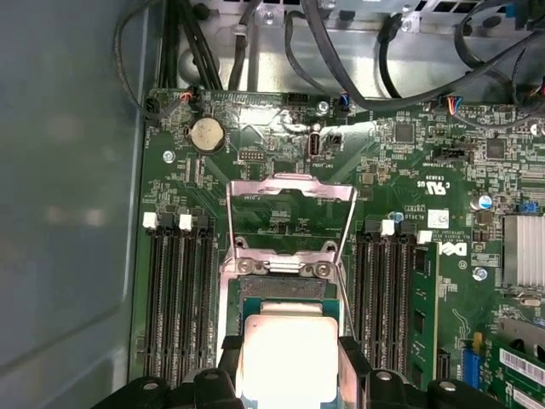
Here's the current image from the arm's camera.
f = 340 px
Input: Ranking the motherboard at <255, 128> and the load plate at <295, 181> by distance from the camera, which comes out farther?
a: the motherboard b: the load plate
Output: a
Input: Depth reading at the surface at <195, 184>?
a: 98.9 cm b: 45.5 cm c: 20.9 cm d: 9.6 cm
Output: c
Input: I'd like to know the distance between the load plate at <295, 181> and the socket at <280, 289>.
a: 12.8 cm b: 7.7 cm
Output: b
